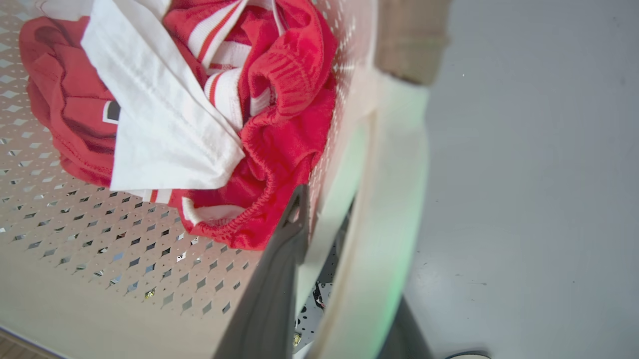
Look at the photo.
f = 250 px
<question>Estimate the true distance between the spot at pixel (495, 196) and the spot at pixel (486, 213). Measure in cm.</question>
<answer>2.2 centimeters</answer>
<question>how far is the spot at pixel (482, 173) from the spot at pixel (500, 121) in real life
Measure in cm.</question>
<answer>5.6 centimeters</answer>
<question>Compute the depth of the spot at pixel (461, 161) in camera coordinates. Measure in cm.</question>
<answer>25.7 centimeters</answer>
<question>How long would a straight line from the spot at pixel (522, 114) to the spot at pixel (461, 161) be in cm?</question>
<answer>7.9 centimeters</answer>
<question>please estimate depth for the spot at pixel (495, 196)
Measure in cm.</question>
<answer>26.1 centimeters</answer>
